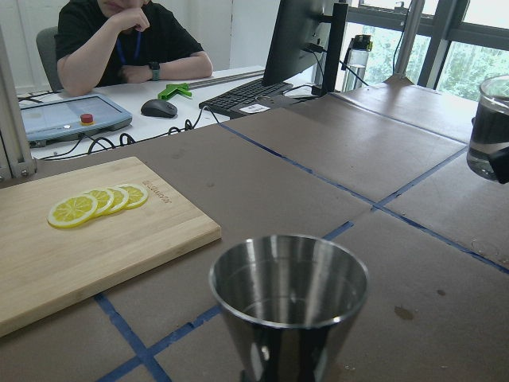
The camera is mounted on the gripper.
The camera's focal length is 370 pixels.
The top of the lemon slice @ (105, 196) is 0.031 meters above the table.
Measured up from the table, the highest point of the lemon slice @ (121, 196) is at 0.028 meters.
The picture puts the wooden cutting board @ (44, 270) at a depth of 0.377 meters.
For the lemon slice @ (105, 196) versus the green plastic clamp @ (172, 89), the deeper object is the green plastic clamp.
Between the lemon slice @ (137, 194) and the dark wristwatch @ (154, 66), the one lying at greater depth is the dark wristwatch.
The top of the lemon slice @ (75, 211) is 0.030 meters above the table.
